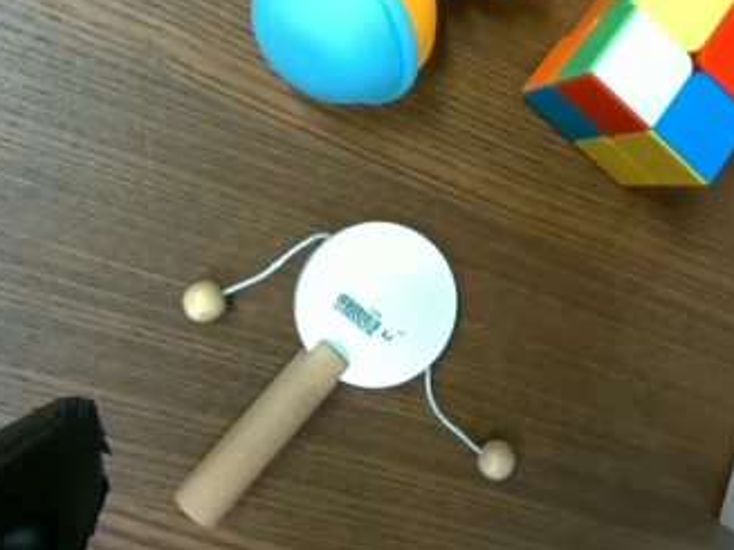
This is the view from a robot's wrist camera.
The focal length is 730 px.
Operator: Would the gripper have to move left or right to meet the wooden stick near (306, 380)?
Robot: Left.
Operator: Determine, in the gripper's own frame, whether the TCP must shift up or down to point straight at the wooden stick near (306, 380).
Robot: Down.
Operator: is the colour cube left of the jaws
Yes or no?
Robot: No.
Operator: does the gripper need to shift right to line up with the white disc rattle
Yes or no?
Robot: No.
